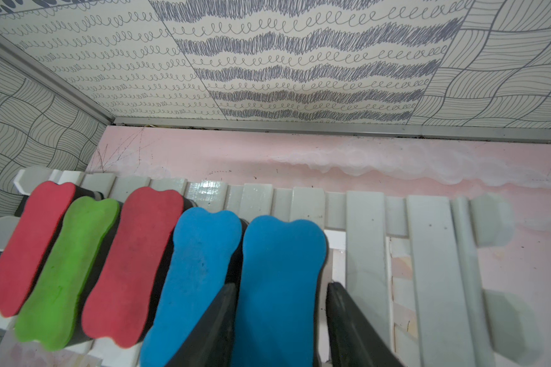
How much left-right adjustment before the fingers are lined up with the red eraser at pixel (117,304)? 3.1 inches to the left.
